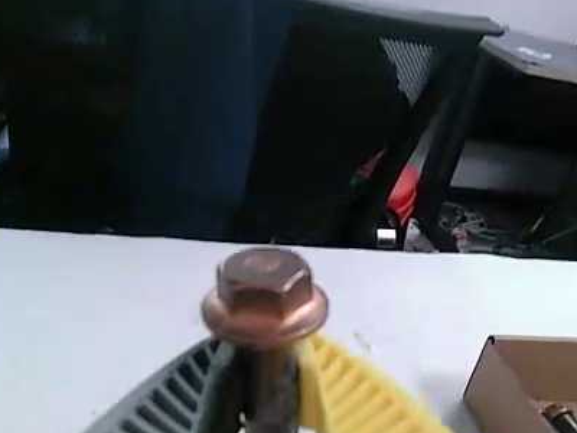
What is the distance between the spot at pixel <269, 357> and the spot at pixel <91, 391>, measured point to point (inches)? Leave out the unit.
9.3
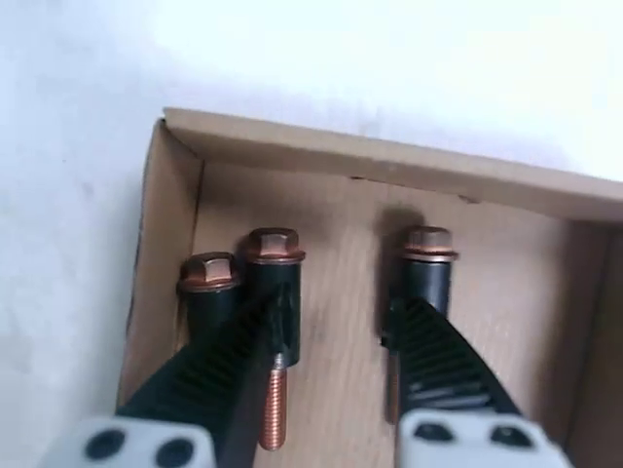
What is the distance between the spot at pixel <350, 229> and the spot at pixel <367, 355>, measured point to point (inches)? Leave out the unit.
1.7
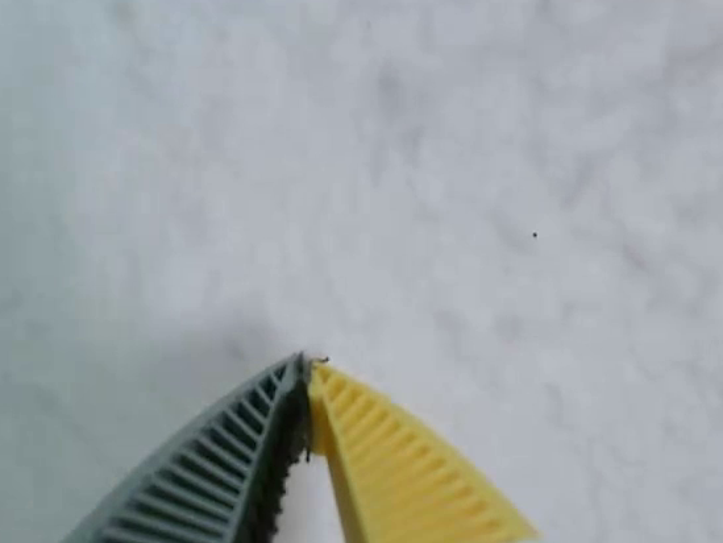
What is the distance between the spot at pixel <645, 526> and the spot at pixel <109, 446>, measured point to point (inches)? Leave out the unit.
4.6
